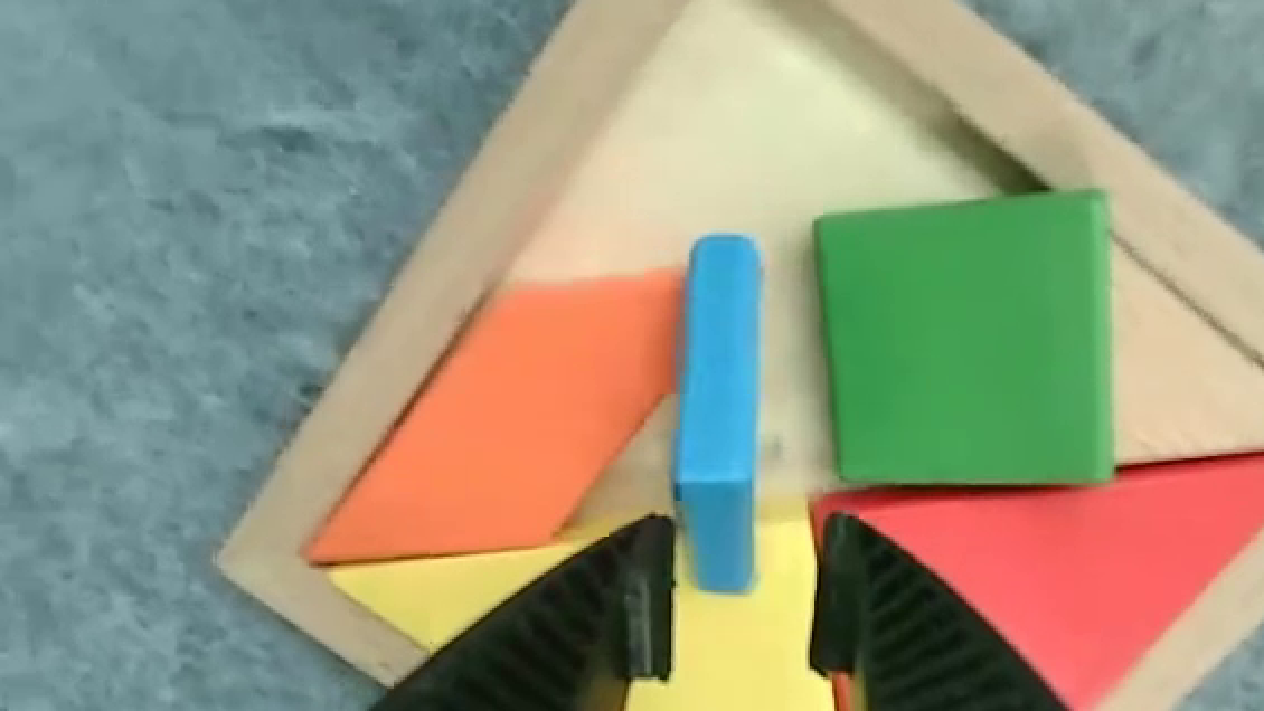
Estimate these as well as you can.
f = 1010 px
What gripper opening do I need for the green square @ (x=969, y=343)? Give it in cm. 3.5 cm
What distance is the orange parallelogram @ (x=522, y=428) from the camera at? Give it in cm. I'd estimate 13.5 cm.
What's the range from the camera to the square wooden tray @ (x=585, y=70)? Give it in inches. 4.9 in from the camera.
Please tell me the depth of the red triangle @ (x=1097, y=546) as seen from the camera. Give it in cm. Around 13.5 cm.
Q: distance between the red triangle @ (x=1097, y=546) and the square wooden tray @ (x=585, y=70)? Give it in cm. My estimate is 9.1 cm.
